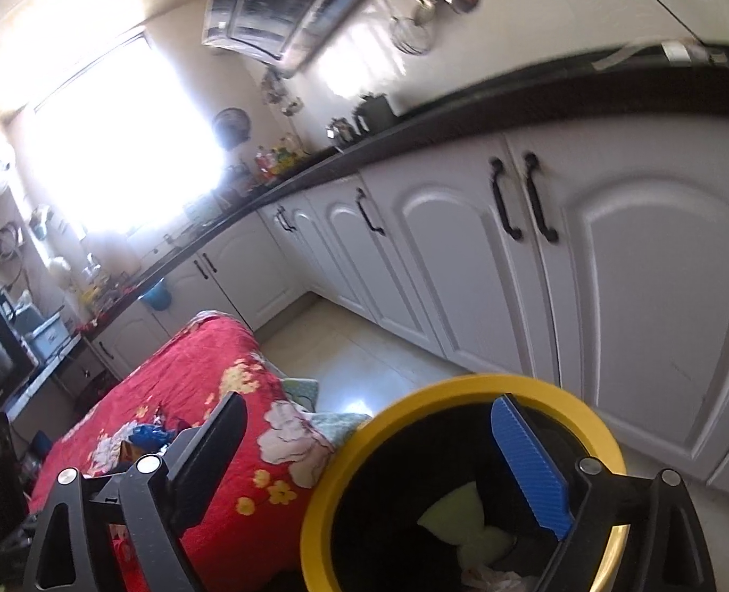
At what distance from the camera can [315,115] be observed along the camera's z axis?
1.718 metres

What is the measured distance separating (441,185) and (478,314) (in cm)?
29.2

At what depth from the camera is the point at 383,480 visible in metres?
0.312

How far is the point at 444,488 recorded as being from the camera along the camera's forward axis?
362 mm

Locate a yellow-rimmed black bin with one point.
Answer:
(319, 519)

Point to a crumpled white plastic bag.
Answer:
(489, 588)

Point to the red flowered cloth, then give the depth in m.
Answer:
(186, 365), 0.555 m

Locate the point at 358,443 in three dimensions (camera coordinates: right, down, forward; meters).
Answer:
(-0.007, 0.148, 0.304)

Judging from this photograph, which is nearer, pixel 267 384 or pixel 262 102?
pixel 267 384

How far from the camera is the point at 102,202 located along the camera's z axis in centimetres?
170.9

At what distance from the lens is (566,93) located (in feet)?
0.750

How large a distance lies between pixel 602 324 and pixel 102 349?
7.025 ft

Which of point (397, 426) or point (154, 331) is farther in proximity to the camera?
point (154, 331)

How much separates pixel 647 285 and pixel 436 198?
37.5 centimetres

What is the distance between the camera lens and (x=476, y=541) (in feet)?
0.993

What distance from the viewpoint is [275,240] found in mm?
1831

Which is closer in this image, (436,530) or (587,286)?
(436,530)

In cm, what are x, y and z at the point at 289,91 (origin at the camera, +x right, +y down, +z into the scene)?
(-48.7, -132.5, 176.6)

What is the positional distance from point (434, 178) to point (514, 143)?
0.609 feet

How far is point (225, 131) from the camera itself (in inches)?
78.62
